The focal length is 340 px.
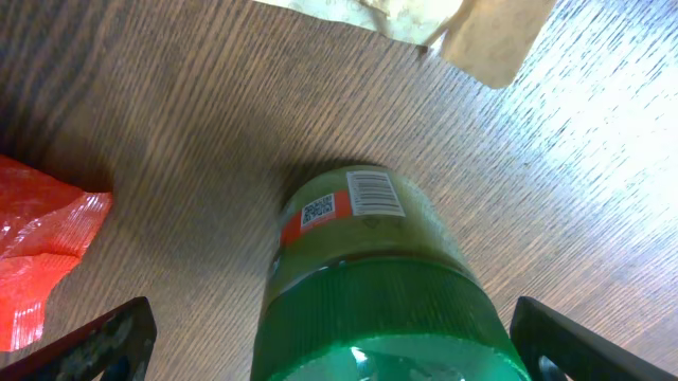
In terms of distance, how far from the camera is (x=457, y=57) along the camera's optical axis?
0.110 meters

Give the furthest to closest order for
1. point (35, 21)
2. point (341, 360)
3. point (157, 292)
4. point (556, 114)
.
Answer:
point (157, 292) → point (556, 114) → point (35, 21) → point (341, 360)

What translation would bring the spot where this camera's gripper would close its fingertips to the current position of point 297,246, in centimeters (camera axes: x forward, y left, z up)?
(0.5, 1.1, 1.8)

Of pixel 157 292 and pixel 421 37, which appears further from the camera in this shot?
pixel 157 292

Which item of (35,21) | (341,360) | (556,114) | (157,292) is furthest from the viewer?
(157,292)

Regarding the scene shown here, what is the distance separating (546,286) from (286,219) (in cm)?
13.8

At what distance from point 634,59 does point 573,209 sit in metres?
0.062

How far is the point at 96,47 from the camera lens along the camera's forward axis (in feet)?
0.372

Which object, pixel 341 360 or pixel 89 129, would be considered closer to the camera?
pixel 341 360

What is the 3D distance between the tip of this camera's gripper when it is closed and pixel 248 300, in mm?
85

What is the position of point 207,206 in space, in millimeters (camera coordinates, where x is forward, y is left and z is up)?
(143, 54, -7)

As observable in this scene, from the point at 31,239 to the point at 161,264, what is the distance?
0.047 metres

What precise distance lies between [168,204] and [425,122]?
108mm

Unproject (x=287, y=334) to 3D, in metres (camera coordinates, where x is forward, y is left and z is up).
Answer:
(0.074, 0.010, -0.031)

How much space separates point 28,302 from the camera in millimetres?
146

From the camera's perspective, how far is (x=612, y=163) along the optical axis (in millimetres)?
142

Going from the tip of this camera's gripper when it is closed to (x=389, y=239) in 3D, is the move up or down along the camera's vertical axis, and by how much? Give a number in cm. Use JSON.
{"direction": "up", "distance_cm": 2.2}

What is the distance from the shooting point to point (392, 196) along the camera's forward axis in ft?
0.361

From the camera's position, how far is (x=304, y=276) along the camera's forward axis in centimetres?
8.5

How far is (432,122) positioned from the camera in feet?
0.430

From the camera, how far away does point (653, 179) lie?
147mm

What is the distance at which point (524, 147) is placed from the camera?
0.137m

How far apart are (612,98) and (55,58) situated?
0.659 feet

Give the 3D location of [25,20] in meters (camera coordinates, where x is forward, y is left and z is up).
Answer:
(0.109, 0.099, 0.054)

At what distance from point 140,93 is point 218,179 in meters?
0.041

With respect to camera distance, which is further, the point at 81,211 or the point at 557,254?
the point at 557,254

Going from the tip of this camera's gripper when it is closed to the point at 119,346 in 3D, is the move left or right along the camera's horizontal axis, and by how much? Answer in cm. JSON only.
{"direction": "left", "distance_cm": 4.7}
